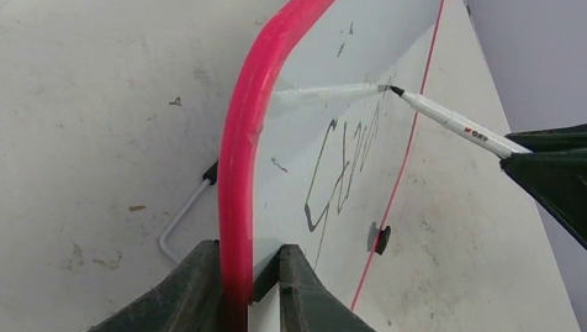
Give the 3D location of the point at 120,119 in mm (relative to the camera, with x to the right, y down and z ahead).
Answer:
(-117, -31, 357)

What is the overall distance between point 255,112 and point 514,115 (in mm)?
947

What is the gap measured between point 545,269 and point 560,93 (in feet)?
0.976

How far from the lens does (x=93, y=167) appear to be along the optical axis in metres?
0.331

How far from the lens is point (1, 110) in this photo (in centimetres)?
30.1

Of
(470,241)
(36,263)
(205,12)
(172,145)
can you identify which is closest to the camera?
(36,263)

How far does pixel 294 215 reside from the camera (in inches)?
5.84

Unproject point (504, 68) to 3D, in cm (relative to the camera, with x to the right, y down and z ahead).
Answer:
(37.0, -17.0, 96.1)

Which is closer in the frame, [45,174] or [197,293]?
[197,293]

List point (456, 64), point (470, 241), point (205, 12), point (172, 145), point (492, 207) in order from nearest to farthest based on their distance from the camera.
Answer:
point (172, 145) < point (205, 12) < point (470, 241) < point (492, 207) < point (456, 64)

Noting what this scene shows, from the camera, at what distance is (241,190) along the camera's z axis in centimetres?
10.2

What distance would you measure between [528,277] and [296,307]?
75.3 cm

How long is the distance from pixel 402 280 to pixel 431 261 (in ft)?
0.216

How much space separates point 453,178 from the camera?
26.89 inches

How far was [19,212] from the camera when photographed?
29.0 centimetres

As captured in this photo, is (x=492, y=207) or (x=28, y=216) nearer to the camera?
(x=28, y=216)

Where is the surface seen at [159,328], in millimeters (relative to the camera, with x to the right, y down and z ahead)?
(-21, 26, 82)

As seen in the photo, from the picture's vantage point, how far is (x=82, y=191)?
32.1 centimetres

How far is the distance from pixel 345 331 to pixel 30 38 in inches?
12.50

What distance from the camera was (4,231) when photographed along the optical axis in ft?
0.922

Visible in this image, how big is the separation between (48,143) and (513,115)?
83.9 cm

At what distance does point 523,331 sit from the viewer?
0.697 metres

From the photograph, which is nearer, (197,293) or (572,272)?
(197,293)
